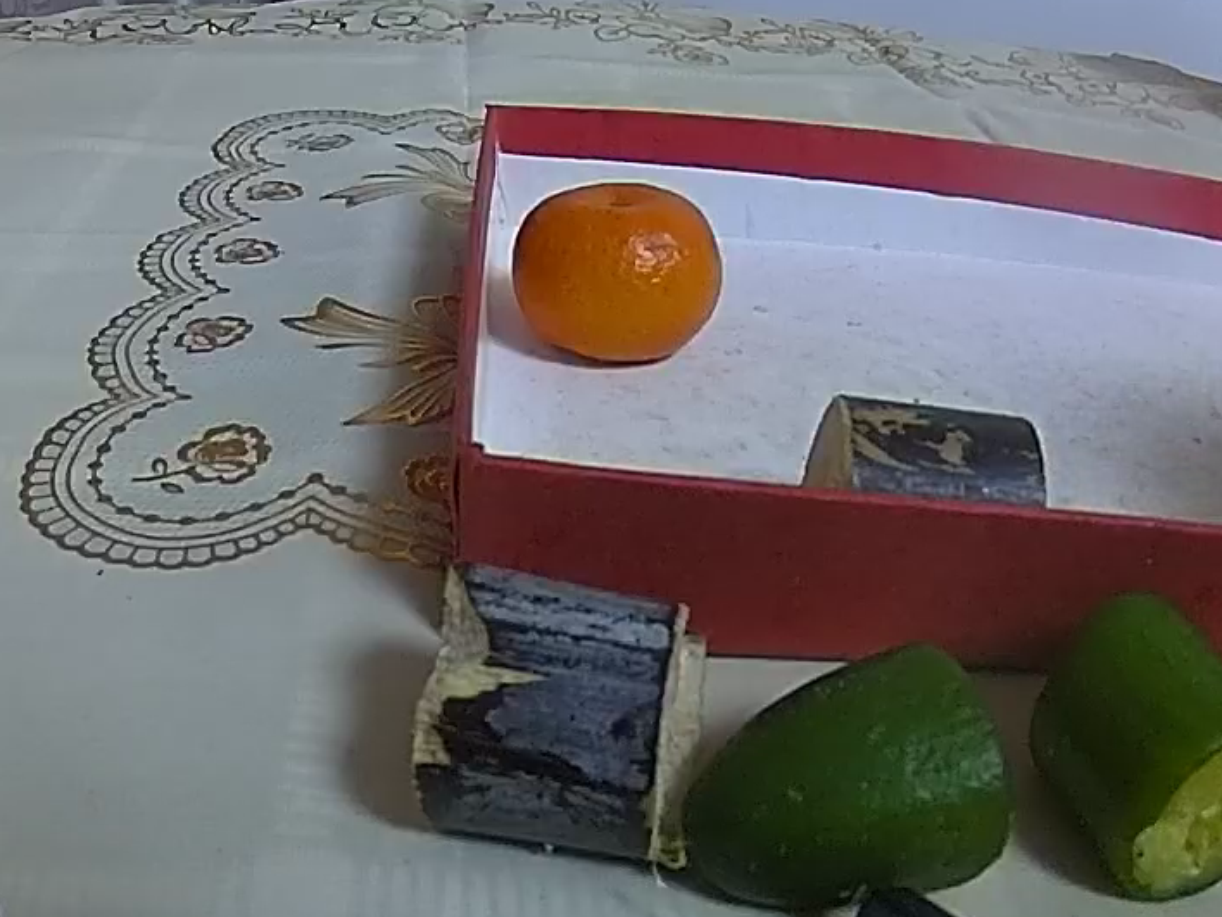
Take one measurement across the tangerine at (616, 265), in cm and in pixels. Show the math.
Physical size ≈ 3.9 cm
Endpoints: (616, 183), (616, 365)
Size in the image = 365 - 183 = 182 px
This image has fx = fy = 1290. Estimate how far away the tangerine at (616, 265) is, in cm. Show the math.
Distance from the camera = focal length × physical size / size in the image = 1290 × 3.9 / 182 = 27.6 cm
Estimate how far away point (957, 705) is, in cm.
14.8
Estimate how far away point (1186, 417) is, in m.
0.27
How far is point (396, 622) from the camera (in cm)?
20.5
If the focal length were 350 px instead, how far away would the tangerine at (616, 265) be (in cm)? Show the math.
Distance from the camera = focal length × physical size / size in the image = 350 × 3.9 / 182 = 7.5 cm
